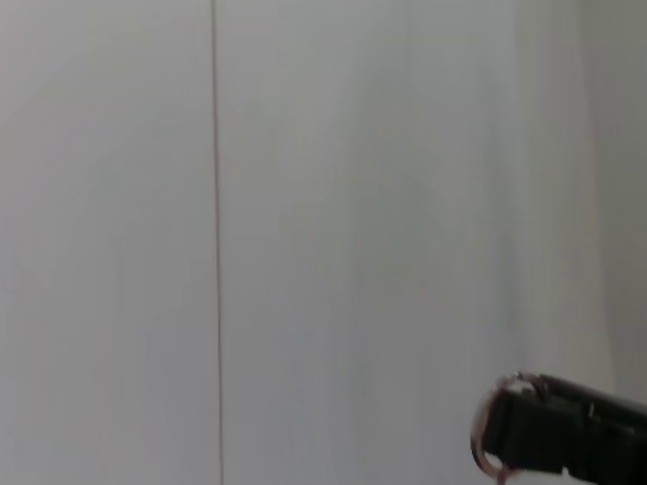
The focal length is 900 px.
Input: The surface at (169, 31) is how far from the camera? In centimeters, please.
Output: about 66.8 cm
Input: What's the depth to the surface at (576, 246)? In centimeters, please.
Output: about 150.6 cm
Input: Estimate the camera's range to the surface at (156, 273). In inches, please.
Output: about 24.6 in
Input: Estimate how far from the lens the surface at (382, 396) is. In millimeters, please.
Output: about 870 mm
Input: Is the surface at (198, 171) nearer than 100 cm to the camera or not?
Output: yes
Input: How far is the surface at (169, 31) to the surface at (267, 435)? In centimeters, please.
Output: about 31.6 cm
